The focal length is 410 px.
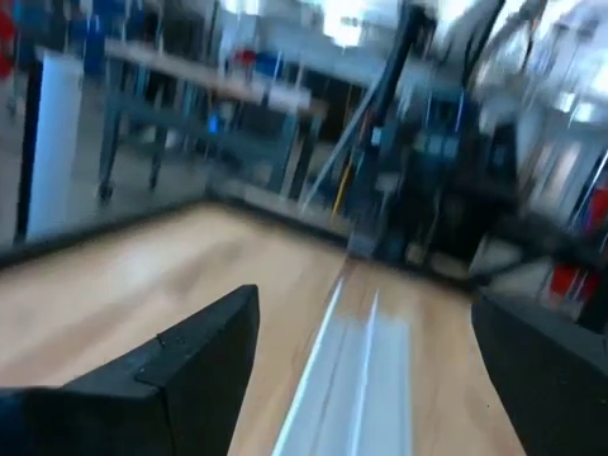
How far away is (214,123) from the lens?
269.8 centimetres

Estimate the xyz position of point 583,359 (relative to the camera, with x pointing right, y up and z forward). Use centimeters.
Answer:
(4.6, -2.2, 6.4)

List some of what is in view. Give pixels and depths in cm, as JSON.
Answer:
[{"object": "channel", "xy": [352, 367], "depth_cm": 39.9}]

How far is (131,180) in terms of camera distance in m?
3.076

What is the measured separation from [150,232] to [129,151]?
3342 mm

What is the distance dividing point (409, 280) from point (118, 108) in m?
2.732

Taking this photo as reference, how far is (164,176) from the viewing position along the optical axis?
3286mm

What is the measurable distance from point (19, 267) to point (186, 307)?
0.168 metres

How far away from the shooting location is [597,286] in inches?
26.21

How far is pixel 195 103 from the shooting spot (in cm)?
269.4

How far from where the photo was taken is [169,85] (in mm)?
2728

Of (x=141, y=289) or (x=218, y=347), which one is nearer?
(x=218, y=347)

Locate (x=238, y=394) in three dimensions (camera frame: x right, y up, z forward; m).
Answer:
(-0.014, -0.037, 0.090)

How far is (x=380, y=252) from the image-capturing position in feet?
2.281

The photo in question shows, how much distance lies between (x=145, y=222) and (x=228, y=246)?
0.121 m

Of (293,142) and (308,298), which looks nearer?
(308,298)

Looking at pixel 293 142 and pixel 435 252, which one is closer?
pixel 435 252

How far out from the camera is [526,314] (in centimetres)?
8.3
